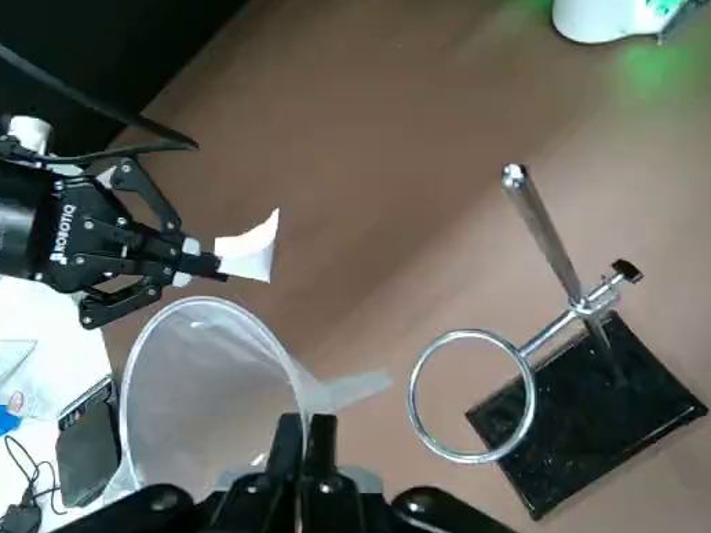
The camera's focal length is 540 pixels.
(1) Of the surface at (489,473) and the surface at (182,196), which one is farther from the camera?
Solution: The surface at (182,196)
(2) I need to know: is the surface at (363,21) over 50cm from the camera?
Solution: Yes
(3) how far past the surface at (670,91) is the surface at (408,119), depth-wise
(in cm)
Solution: 17.9cm
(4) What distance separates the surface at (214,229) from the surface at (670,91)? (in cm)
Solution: 73.0cm
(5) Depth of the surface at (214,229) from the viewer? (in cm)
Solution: 97.2cm
